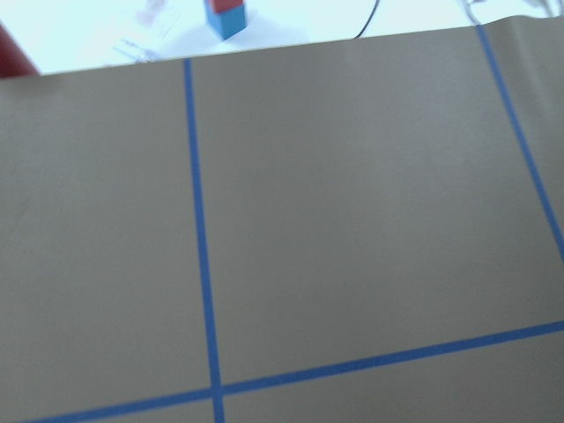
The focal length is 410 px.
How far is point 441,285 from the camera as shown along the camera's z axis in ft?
1.454

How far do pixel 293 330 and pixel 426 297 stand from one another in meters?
0.148

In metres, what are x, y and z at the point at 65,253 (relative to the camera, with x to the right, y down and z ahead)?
(-0.235, 0.044, 0.445)

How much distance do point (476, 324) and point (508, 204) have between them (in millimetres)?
144

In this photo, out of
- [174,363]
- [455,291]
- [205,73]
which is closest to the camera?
[174,363]

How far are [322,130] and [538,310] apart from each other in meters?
0.307

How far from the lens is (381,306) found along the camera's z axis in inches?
17.17

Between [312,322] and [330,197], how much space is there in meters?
0.140

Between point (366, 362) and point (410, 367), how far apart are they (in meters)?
0.045

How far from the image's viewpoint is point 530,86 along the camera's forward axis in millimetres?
503

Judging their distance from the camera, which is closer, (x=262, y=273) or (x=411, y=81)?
(x=262, y=273)

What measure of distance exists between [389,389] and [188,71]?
42.5 centimetres

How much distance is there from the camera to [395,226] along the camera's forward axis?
0.461 metres

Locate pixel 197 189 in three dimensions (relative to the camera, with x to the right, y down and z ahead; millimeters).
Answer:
(-95, -26, 459)

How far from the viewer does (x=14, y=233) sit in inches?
17.67

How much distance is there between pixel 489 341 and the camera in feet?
1.391

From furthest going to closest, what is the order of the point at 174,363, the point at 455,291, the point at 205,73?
1. the point at 205,73
2. the point at 455,291
3. the point at 174,363

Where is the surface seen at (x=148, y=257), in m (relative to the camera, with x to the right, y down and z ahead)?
(-0.145, 0.048, 0.445)

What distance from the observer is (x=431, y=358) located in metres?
0.419

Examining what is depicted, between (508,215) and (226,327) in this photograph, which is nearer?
(226,327)

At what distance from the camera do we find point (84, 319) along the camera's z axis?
1.401ft

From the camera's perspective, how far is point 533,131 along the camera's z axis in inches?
19.37

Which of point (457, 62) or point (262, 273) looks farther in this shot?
point (457, 62)
